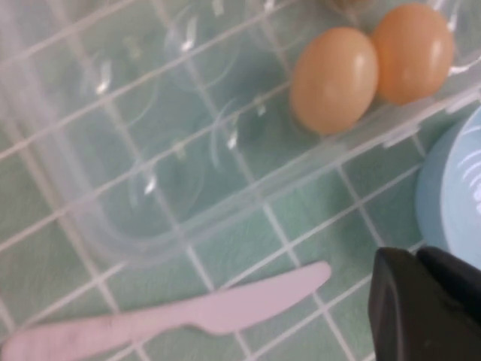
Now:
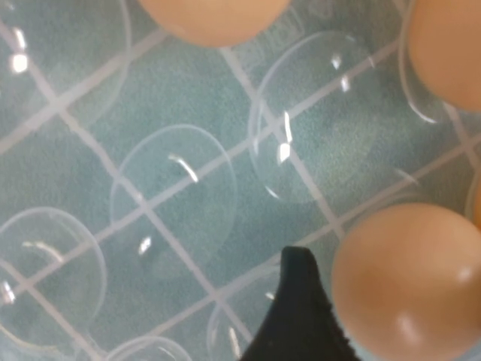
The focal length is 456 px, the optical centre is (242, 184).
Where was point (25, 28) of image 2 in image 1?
out of view
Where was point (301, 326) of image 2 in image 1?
on the gripper
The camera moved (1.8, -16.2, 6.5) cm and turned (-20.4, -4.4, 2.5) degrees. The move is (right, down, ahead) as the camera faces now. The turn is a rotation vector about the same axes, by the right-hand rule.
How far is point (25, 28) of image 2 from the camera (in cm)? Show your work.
Same point in image 1: out of view, so can't triangulate
Depth ≈ 13.8 cm
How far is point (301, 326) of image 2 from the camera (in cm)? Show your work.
Same point in image 1: it moves with the camera, so can't triangulate
Depth ≈ 7.6 cm
